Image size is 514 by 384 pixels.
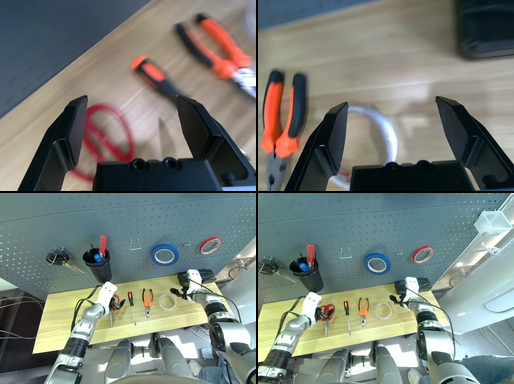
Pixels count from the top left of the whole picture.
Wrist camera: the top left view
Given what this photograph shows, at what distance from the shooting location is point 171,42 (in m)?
0.24

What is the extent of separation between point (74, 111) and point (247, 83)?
21.7 cm

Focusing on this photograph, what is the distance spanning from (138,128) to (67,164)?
4.98 inches

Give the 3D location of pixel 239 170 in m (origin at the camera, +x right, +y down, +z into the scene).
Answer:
(0.049, 0.032, 0.068)

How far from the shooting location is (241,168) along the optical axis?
0.07 m

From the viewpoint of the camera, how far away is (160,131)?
20.1 centimetres

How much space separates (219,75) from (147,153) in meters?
0.14

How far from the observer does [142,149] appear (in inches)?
7.75

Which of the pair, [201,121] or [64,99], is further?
[64,99]

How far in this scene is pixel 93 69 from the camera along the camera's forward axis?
0.768ft

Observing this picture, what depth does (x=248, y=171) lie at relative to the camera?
0.210ft

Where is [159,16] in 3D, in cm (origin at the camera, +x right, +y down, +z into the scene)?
(5.2, -13.0, 25.4)

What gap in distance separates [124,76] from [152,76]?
44mm

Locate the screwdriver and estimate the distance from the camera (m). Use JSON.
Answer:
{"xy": [154, 76], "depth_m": 0.203}

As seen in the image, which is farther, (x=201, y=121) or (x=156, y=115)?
(x=156, y=115)

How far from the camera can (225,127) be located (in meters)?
0.20

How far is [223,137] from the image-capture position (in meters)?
0.08

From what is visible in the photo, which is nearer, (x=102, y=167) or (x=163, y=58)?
(x=102, y=167)
